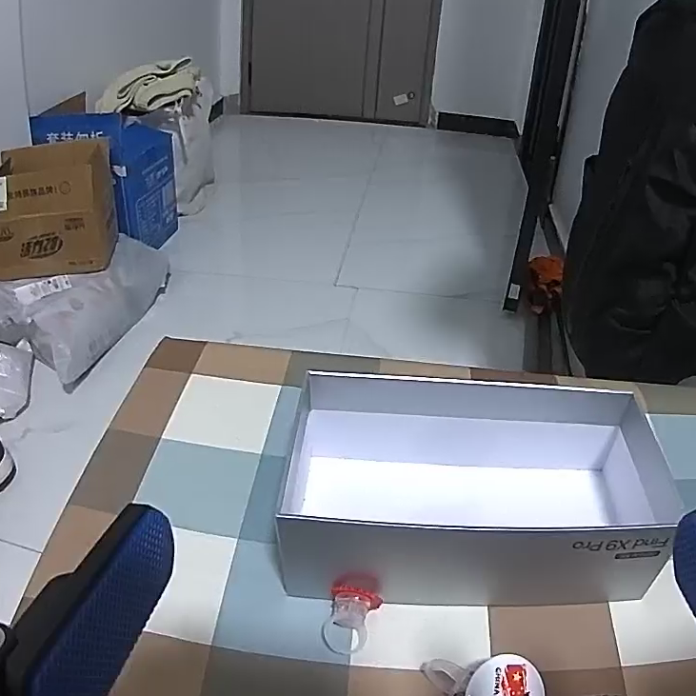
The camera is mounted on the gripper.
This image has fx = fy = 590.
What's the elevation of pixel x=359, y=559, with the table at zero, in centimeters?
around 3.5cm
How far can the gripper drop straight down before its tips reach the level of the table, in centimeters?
around 14.5cm
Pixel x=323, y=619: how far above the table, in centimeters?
around 0.0cm
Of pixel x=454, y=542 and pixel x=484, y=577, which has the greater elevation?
pixel x=454, y=542
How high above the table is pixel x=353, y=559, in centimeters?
around 3.5cm
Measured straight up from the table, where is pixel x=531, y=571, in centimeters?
around 3.1cm
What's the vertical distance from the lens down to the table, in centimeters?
around 25.1cm
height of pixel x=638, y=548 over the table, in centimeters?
around 4.7cm
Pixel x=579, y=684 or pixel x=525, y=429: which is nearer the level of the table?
pixel x=579, y=684
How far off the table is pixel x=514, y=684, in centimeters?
around 1.6cm
